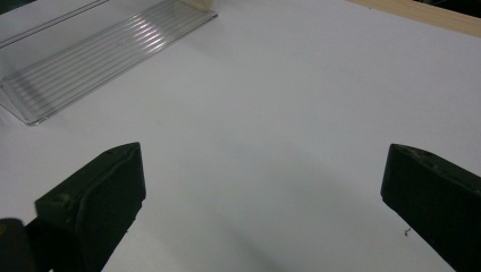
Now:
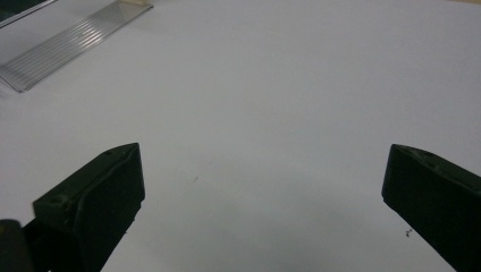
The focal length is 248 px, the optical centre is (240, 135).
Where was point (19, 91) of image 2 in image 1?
[30, 123]
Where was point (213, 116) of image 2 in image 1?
[308, 260]
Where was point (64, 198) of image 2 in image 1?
on the gripper
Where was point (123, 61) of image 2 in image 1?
[171, 102]
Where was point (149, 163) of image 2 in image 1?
out of view
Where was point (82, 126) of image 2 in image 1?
hidden
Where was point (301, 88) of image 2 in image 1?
hidden
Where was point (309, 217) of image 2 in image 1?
out of view
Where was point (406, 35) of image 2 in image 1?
out of view
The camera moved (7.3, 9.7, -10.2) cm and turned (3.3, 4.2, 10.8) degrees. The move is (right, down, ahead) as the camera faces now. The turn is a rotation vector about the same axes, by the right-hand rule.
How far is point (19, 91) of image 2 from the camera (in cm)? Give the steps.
In image 1: (30, 123)
Lens distortion: small
Without the rotation = (30, 123) rotated by (-3.3, -4.2, -10.8) degrees = (-1, 181)
Shift in y = 181 - 91 = 90 px
Pixels from centre = 181 - 135 = 46 px
Depth = (focal length × move down - pixels from centre × move ahead) / shift = (248 × 9.7 - 46 × (-10.2)) / 90 = (2405.6 - (-469.2)) / 90 = 2874.8 / 90 = 31.9 cm
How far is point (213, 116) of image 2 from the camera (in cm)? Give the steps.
In image 1: (308, 260)
Lens distortion: small
Without the rotation = (308, 260) rotated by (-3.3, -4.2, -10.8) degrees = (314, 262)
Shift in y = 262 - 116 = 146 px
Pixels from centre = 262 - 135 = 127 px
Depth = (focal length × move down - pixels from centre × move ahead) / shift = (248 × 9.7 - 127 × (-10.2)) / 146 = (2405.6 - (-1295.4)) / 146 = 3701 / 146 = 25.3 cm
